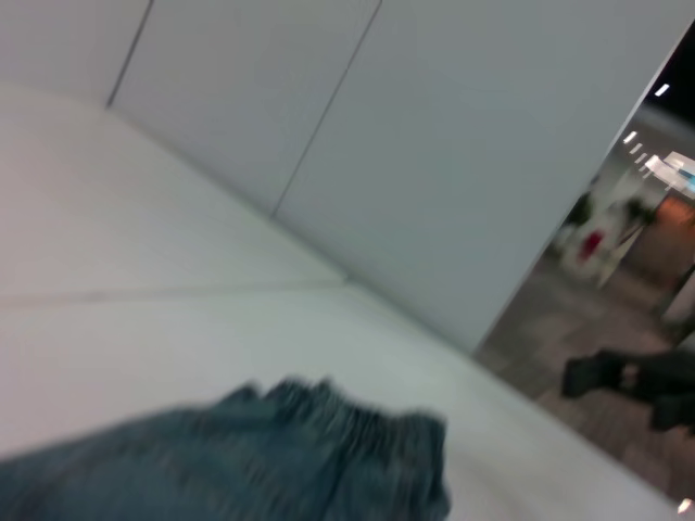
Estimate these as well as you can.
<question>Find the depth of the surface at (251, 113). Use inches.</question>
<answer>41.5 in</answer>
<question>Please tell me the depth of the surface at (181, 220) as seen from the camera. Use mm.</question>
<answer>831 mm</answer>
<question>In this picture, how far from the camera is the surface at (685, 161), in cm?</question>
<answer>522.5 cm</answer>
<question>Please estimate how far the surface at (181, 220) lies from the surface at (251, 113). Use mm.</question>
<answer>297 mm</answer>
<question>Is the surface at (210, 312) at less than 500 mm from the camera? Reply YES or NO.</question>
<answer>NO</answer>
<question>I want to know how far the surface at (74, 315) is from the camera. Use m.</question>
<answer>0.513 m</answer>
